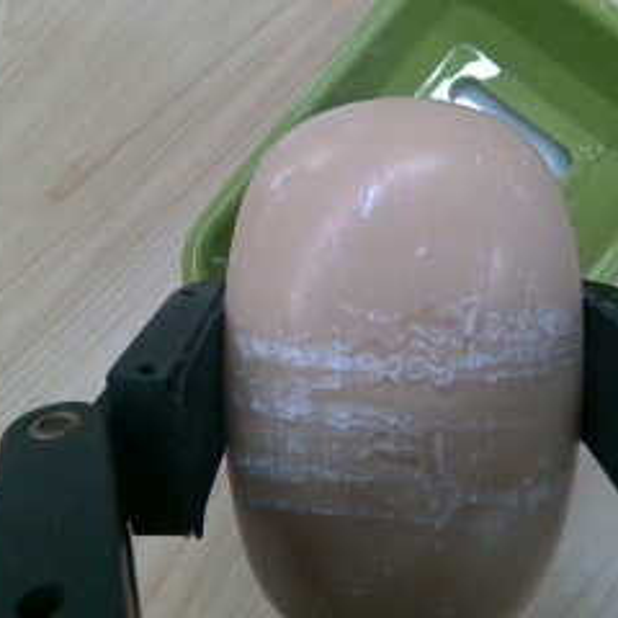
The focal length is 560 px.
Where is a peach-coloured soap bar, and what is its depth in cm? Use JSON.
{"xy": [405, 351], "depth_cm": 7.0}
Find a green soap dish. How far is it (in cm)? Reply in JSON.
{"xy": [557, 65], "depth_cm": 16.1}
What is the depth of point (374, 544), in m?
0.073
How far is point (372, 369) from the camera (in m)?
0.071
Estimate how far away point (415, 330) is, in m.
0.070
